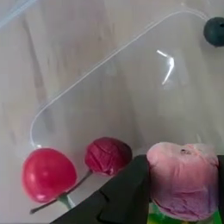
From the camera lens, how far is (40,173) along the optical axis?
13.9 centimetres

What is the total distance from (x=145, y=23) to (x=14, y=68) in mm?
76

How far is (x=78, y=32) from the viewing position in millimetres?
160

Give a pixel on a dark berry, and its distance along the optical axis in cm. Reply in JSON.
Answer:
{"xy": [218, 30], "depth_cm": 13.6}

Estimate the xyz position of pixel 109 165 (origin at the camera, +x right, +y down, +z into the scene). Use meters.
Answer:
(-0.001, 0.026, 0.138)

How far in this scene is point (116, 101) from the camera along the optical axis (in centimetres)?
15.3

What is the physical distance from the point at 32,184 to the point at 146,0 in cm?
11.3

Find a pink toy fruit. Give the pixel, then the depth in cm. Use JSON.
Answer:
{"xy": [183, 178], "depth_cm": 9.1}

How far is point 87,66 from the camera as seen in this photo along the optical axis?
0.517 feet

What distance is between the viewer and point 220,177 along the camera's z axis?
9.0 cm

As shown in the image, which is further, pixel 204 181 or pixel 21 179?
pixel 21 179

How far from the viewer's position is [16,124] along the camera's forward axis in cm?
16.2

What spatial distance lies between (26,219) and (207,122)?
4.32 inches

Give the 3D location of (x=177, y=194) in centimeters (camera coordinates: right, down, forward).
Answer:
(2.2, 2.8, 9.1)

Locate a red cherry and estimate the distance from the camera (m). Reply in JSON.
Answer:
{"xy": [49, 175], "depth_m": 0.139}

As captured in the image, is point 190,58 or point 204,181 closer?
point 204,181

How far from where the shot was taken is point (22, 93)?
16.3cm

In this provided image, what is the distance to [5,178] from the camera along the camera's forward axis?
0.160m
